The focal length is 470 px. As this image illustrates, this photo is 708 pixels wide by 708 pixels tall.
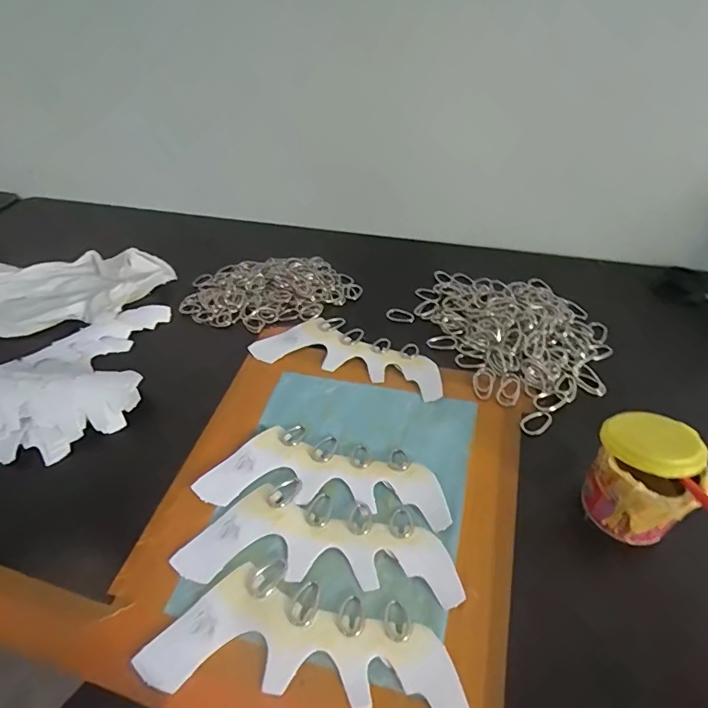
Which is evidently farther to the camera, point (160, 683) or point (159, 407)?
point (159, 407)

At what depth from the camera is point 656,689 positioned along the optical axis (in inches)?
12.33

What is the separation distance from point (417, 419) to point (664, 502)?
0.677 ft

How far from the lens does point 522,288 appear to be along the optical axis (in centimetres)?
56.6

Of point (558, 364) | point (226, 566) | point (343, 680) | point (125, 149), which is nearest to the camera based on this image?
point (343, 680)

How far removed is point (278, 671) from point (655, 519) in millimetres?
283

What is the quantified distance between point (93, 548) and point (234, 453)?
0.253m

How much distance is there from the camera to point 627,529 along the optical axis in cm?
34.9

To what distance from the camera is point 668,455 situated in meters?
0.324

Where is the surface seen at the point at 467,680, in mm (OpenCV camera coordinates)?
(74, 213, 305)

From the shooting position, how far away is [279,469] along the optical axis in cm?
42.5

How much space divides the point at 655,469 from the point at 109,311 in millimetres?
561

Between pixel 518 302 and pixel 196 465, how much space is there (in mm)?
390

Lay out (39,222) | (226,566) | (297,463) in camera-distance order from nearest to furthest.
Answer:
(226,566)
(297,463)
(39,222)

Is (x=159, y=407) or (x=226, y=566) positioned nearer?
(x=226, y=566)

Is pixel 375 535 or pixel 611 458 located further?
pixel 375 535

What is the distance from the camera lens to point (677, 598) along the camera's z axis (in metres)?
0.343

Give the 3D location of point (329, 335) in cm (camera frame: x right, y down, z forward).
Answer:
(-2.9, -2.1, 54.6)

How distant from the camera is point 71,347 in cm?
54.5

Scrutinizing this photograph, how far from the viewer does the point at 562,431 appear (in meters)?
0.438

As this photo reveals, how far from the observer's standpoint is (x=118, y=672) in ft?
1.056

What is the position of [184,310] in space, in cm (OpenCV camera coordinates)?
(-21.3, -5.5, 58.6)

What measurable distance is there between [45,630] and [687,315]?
0.704m
